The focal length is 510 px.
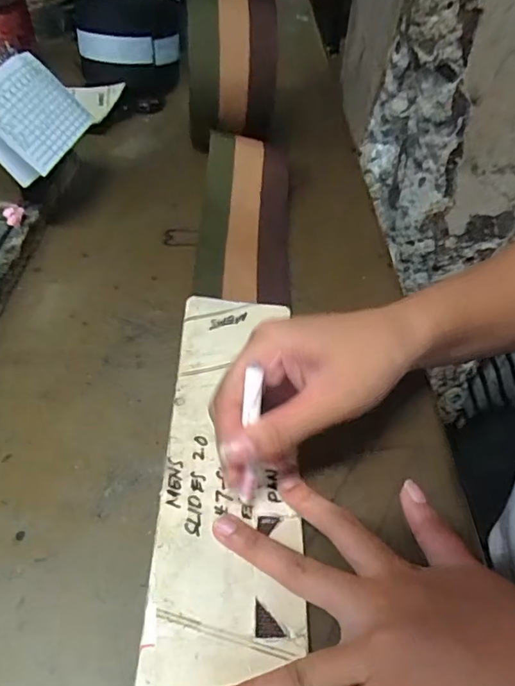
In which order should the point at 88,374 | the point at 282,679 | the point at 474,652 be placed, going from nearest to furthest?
the point at 474,652, the point at 282,679, the point at 88,374

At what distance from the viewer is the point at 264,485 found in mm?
281

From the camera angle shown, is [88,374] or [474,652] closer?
[474,652]

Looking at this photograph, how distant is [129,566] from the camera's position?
0.807ft

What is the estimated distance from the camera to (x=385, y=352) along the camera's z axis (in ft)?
0.845

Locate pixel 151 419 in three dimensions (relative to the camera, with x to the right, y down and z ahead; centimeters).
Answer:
(-6.7, 4.8, 31.4)

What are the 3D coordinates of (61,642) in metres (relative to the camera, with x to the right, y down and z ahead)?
(-0.089, 0.137, 0.220)

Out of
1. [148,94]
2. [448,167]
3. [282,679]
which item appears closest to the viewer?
[282,679]

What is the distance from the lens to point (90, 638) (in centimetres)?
22.2

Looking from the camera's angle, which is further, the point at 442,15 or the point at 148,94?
the point at 148,94

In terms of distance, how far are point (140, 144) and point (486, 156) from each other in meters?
0.373

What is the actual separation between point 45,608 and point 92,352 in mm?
169

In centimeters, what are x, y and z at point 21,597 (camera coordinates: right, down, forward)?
(-11.3, 12.2, 23.2)

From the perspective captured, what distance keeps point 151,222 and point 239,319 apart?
0.521 feet

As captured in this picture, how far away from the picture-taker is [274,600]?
23.5 centimetres

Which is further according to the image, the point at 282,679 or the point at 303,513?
the point at 303,513

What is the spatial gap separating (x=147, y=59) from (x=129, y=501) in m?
0.562

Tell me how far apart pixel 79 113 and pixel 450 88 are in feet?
1.024

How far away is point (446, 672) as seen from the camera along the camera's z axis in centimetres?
17.9

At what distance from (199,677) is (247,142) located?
0.435 m

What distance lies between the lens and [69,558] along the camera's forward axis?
248mm

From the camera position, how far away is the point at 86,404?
12.55 inches

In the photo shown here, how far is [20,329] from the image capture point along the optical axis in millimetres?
358
